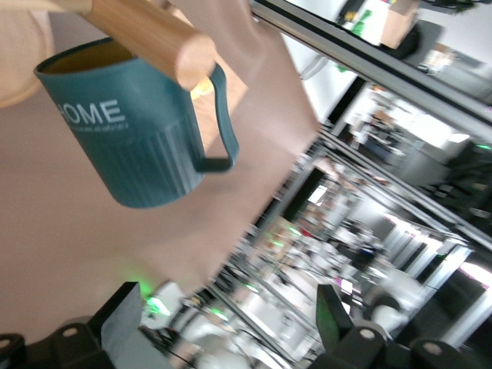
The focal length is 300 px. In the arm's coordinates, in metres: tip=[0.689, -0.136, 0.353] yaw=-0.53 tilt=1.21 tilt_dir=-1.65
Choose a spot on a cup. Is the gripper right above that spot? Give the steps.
Cup: pixel (139, 124)
Where the gripper would land: left of the image
Error right in the image ~ 0.037 m
Error up in the image ~ 0.040 m
Image right, in the arm's axes = (cos(yaw), sin(yaw)) = (cos(-0.53), sin(-0.53)) = (0.863, -0.506)
Image up, in the arm's axes = (-sin(yaw), cos(yaw)) = (0.506, 0.863)
Move = error right * image right + error up * image up = 0.037 * (0.863, -0.506) + 0.040 * (0.506, 0.863) = (0.052, 0.016) m
Goal = tip + move = (0.689, -0.136) + (0.052, 0.016) = (0.741, -0.120) m
Length of the move = sqrt(0.052**2 + 0.016**2) = 0.054 m
Lined up (within 0.02 m)? 0.054 >= 0.02, so no
